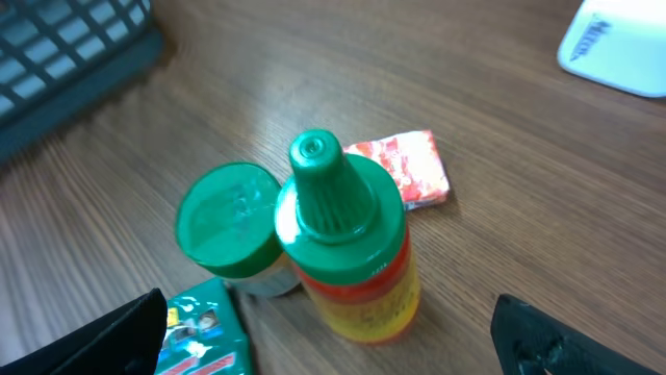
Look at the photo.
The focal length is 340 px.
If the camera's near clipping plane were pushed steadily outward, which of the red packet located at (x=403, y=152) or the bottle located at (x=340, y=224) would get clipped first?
the bottle
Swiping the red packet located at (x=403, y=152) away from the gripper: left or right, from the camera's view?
right
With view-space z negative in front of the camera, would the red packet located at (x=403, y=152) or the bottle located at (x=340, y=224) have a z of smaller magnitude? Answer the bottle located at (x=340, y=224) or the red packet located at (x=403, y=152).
the bottle
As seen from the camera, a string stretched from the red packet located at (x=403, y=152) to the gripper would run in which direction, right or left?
left
